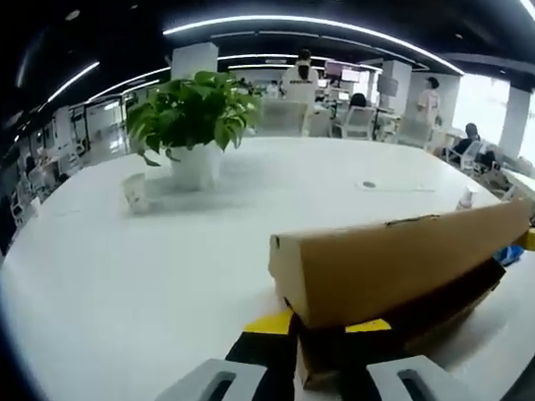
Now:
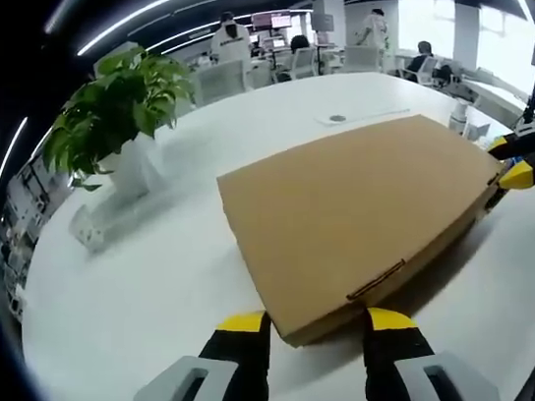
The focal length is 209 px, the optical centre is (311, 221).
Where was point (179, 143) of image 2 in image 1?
[236, 161]
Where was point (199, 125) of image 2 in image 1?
[256, 152]
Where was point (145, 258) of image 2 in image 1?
[184, 236]
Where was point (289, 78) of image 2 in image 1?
[340, 133]
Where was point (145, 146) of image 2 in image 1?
[210, 153]
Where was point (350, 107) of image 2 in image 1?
[384, 177]
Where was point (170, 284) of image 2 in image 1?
[201, 261]
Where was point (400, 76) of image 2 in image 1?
[445, 155]
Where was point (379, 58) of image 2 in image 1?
[429, 133]
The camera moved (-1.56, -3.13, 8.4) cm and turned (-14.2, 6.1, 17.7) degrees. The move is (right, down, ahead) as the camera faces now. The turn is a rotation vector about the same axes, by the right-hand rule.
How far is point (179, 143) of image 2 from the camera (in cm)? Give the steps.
In image 1: (236, 161)
Lens distortion: too large to triangulate
Depth by eye ≈ 49.3 cm
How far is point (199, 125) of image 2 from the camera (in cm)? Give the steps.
In image 1: (256, 152)
Lens distortion: too large to triangulate
Depth by eye ≈ 56.4 cm
